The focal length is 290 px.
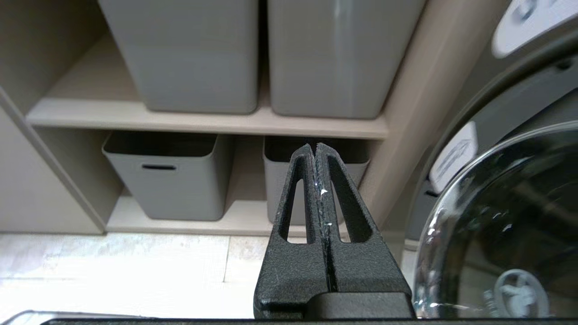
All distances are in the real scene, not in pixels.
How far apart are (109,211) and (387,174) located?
2.578 feet

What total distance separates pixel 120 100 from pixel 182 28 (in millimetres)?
258

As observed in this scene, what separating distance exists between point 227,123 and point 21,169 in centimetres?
47.2

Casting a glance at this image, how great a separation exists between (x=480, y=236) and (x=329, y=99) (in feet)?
1.111

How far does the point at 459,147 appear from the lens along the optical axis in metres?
0.364

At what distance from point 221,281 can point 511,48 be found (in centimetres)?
79.3

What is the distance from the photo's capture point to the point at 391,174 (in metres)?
0.619

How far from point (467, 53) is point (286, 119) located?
33.1cm

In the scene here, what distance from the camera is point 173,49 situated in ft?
1.590

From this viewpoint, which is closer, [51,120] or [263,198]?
[51,120]

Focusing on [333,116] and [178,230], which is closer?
[333,116]

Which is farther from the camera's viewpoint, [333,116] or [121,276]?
[121,276]

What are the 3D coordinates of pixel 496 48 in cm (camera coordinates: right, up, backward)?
(22.1, 11.9, -30.7)

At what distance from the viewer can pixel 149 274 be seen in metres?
0.801

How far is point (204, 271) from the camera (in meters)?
0.819

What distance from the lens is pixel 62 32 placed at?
641mm

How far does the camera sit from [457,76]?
0.436 m

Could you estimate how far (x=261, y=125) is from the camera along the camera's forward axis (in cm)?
59.4

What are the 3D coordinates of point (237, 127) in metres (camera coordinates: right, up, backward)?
(-0.103, 0.069, -0.589)

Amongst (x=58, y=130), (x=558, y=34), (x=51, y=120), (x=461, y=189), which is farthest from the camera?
(x=58, y=130)

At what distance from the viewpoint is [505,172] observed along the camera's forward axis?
1.007 ft

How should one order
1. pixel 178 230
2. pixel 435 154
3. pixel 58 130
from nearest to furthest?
1. pixel 435 154
2. pixel 58 130
3. pixel 178 230

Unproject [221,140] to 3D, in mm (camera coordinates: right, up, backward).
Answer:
(-172, 52, -742)
